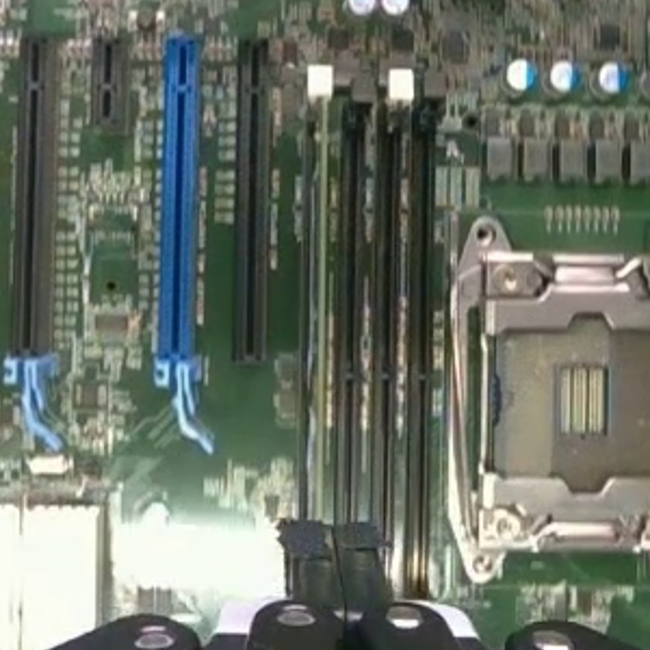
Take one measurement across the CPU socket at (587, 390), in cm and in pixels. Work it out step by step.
Physical span ≈ 8.4 cm
Edges: (587, 254), (587, 551)
Span in the image = 551 − 254 = 297 px
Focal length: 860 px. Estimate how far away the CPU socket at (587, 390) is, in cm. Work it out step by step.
Depth = focal length × physical span / span in the image = 860 × 8.4 / 297 = 24.3 cm
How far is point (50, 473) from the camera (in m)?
0.243
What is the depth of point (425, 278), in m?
0.244
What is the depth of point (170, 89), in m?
0.237
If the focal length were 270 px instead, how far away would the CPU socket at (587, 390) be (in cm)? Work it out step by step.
Depth = focal length × physical span / span in the image = 270 × 8.4 / 297 = 7.6 cm
